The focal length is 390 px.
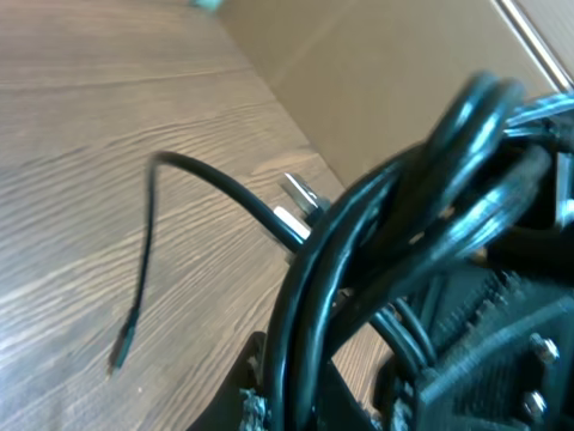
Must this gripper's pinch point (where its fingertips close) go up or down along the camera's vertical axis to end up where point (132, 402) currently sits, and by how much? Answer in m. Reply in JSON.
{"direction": "down", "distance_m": 0.143}

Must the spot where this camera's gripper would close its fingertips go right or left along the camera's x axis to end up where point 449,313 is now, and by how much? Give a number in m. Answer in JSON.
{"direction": "right", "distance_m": 0.058}

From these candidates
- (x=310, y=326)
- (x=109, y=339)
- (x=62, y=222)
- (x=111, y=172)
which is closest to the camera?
(x=310, y=326)

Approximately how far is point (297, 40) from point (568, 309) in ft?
2.596

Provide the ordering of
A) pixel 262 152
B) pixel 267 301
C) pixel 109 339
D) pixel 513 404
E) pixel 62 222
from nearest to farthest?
pixel 513 404 < pixel 109 339 < pixel 62 222 < pixel 267 301 < pixel 262 152

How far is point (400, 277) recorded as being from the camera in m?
0.080

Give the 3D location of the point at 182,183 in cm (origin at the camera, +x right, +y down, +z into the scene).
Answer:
(-14.8, -4.5, 55.2)

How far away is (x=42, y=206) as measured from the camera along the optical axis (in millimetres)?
401

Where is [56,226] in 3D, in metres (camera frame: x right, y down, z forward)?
(-0.237, 0.012, 0.401)

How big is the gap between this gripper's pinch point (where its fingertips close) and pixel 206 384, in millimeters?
374

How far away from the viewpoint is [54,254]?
1.266ft

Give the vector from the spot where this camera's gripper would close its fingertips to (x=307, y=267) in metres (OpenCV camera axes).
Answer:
(0.004, -0.023, -0.017)

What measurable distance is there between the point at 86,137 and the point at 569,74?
2.422 ft

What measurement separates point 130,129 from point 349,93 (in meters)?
0.455

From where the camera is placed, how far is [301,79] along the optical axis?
0.838 m

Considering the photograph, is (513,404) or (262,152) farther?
(262,152)

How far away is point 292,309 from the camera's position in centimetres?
7.6

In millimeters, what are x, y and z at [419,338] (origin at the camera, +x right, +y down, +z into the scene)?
(41, 38, 119)

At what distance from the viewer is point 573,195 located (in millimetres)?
146

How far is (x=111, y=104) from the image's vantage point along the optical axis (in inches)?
21.04

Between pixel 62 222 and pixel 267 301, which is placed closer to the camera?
pixel 62 222

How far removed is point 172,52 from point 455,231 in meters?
0.719

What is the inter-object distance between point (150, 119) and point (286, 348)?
1.848ft

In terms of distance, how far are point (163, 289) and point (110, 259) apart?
6.7 centimetres

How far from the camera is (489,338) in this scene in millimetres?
127

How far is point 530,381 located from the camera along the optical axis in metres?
0.140

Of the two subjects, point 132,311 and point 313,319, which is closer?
point 313,319
